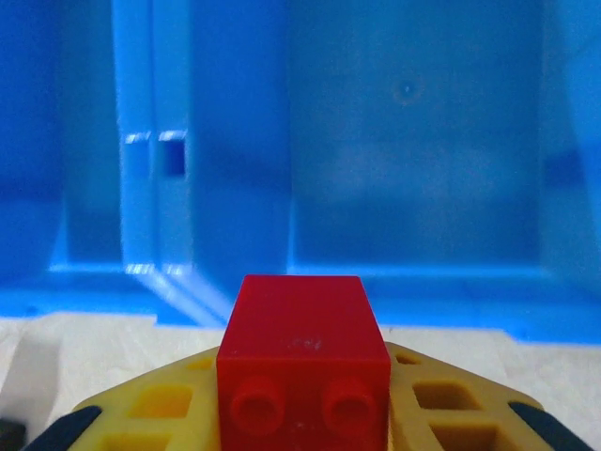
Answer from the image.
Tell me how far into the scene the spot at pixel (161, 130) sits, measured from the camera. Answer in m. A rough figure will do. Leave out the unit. 0.10
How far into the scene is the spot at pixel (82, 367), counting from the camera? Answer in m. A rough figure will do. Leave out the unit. 0.24
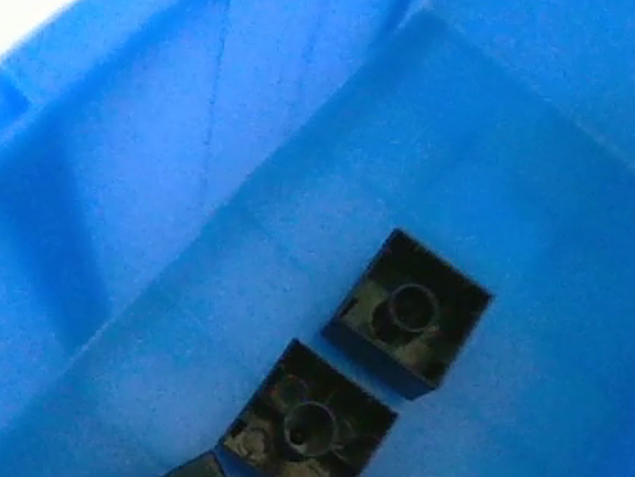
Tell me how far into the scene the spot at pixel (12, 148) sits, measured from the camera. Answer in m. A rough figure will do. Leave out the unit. 0.10
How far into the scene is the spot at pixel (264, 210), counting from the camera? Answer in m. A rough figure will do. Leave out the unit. 0.22
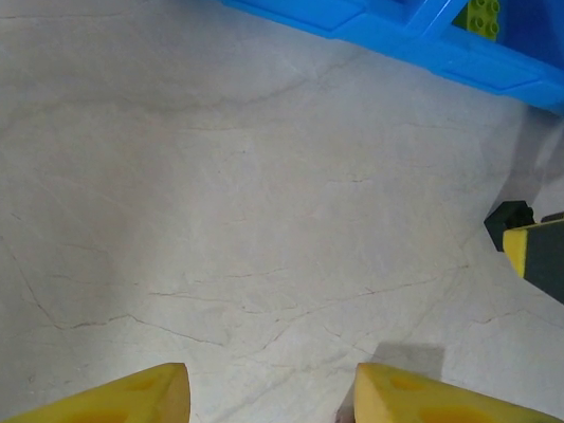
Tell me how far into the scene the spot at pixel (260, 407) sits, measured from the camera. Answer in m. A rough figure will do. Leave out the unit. 0.26
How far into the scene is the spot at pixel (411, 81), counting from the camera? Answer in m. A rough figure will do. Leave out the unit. 0.32
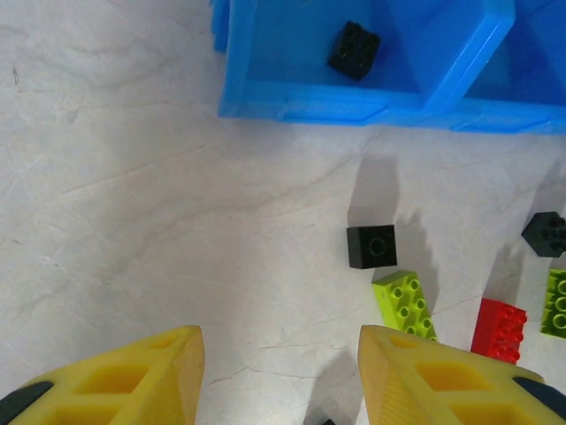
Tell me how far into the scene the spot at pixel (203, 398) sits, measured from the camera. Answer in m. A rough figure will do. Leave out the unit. 0.24
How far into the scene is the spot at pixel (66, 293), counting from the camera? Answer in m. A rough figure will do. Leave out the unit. 0.22
